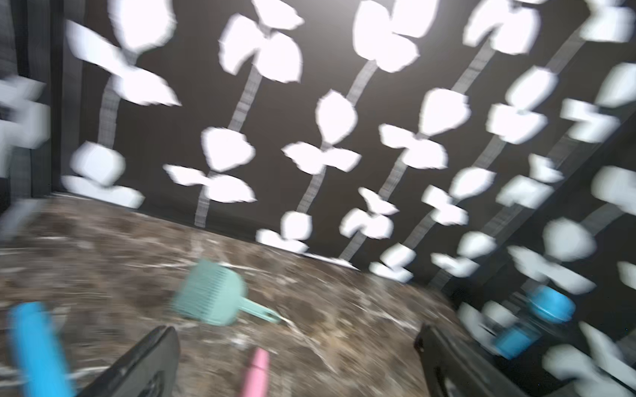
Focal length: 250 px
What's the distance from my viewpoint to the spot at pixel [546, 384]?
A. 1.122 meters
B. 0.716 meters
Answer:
B
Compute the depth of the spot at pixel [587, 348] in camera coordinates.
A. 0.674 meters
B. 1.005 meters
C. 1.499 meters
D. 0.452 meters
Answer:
A
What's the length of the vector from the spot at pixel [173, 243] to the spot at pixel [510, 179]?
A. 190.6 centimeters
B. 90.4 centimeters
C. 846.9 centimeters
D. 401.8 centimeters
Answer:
B
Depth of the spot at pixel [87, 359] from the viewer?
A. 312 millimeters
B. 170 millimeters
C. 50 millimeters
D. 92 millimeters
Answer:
A
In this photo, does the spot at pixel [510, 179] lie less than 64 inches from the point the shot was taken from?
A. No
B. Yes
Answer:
B
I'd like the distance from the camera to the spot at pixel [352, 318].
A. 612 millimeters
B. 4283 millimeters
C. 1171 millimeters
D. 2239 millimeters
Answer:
A
